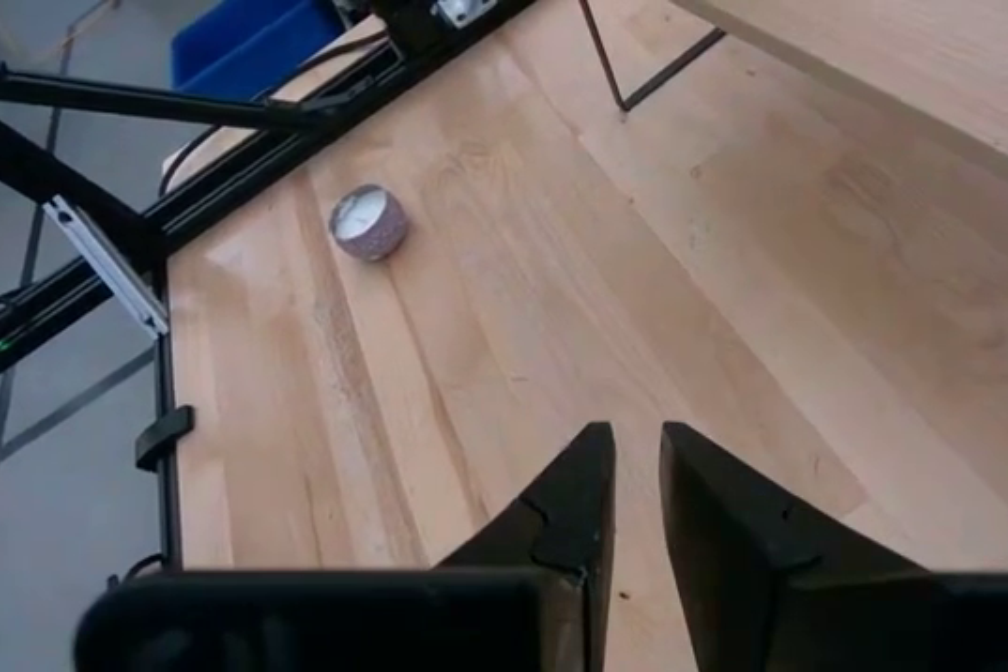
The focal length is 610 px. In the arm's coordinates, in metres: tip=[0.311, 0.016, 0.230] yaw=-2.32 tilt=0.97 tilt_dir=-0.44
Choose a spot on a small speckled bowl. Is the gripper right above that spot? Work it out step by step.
Small speckled bowl: at (368, 222)
Spot straight below the gripper: (791, 604)
Gap right in the image ~ -0.271 m
Gap up in the image ~ 0.294 m
Image right, in the arm's axes = (cos(yaw), sin(yaw)) = (cos(-2.32), sin(-2.32)) = (-0.681, -0.732)
Image up, in the arm's axes = (-sin(yaw), cos(yaw)) = (0.732, -0.681)
Move = gap right * image right + gap up * image up = -0.271 * (-0.681, -0.732) + 0.294 * (0.732, -0.681) = (0.400, -0.002) m
Target = tip + move = (0.311, 0.016) + (0.400, -0.002) = (0.711, 0.014) m
Length of the move = sqrt(0.400**2 + (-0.002)**2) = 0.400 m
Lined up (within 0.02 m)? 0.400 >= 0.02, so no
